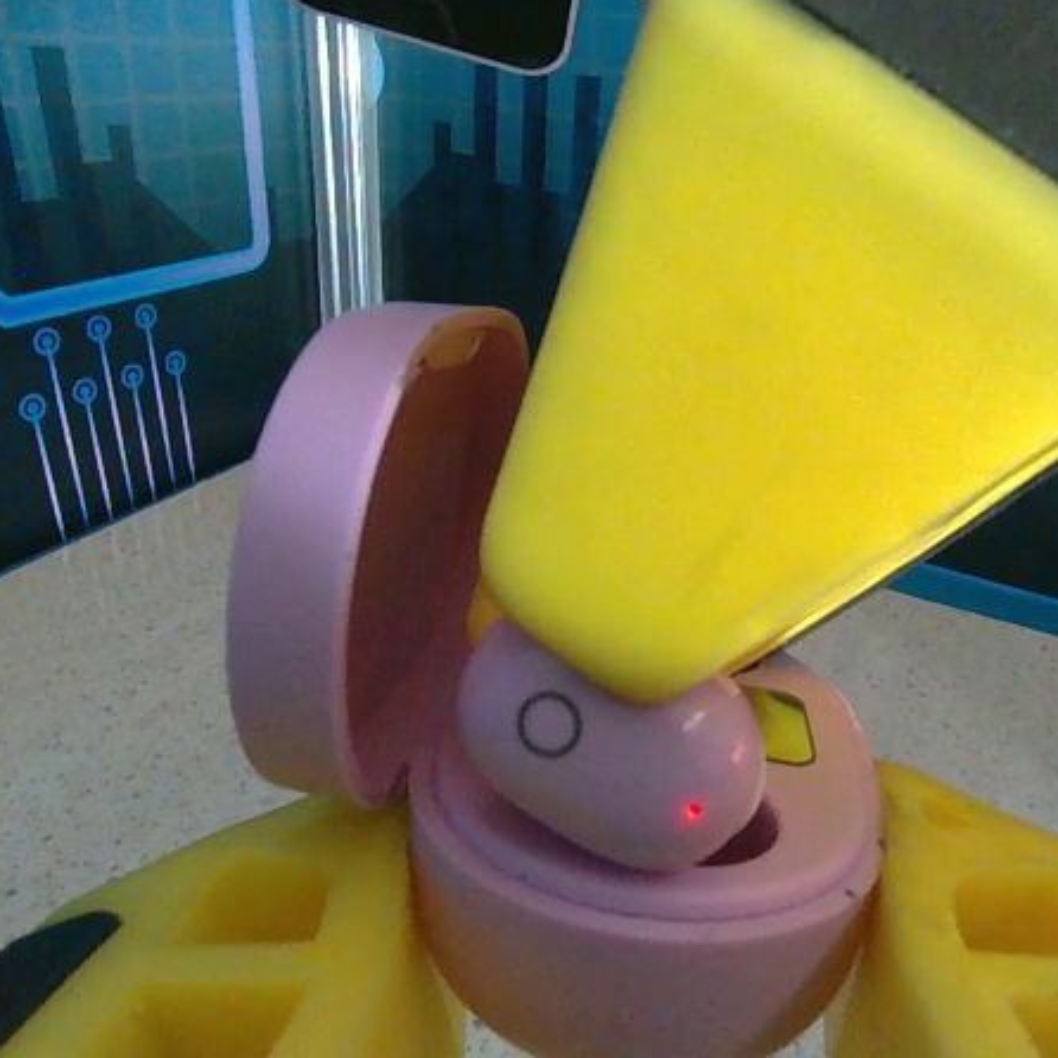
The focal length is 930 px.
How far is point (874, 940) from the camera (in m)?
0.06
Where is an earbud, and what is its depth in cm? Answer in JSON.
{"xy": [610, 762], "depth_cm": 5.8}
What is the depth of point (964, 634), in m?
0.59
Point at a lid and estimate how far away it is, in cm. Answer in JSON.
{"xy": [338, 561], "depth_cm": 5.5}
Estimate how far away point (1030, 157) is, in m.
0.04
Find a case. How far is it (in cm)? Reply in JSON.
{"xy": [634, 916], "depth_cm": 5.9}
